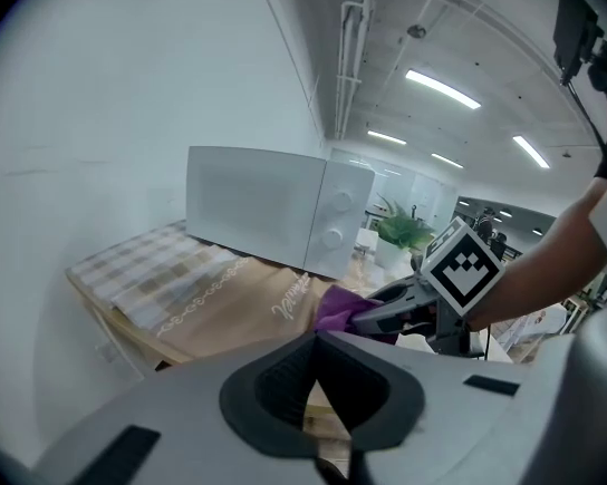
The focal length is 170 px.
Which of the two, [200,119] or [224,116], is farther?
[224,116]

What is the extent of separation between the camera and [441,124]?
127.60 inches

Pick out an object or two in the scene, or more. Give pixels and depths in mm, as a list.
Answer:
- cloth [338, 306]: 232 mm

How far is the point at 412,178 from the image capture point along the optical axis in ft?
14.870

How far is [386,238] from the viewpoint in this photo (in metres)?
0.453

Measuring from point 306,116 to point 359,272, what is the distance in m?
2.712

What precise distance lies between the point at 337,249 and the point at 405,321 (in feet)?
0.680

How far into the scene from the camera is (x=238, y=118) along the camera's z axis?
86.8 centimetres

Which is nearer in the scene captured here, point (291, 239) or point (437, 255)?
point (437, 255)

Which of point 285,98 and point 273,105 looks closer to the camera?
point 273,105

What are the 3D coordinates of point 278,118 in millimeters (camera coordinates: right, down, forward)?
(-248, -1186, 1410)

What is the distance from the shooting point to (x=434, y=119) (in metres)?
3.216

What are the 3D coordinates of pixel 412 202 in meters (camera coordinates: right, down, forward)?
(3.476, -1.328, 4.757)

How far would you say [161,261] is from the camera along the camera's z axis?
310mm

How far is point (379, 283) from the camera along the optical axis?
40.5 centimetres

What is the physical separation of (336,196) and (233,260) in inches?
10.61

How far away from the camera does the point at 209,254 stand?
1.242 feet

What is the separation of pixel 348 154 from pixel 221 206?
5.665 metres
